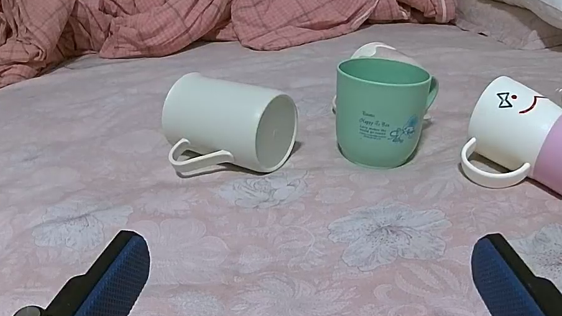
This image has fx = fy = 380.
Suppose the green cup gets packed so it sits right over the white-and-pink face mug @ (x=531, y=139). In the photo, does the green cup move right or left?
Answer:
right
If you cut the picture in two and binned the half without the green cup, which half, left or right, did you bin?
Answer:
left
To close the gap between the white-and-pink face mug @ (x=531, y=139) and the white mug @ (x=229, y=123) by moving only the white mug @ (x=229, y=123), which way should the arm slide it in the image, right or left?
Answer:
right
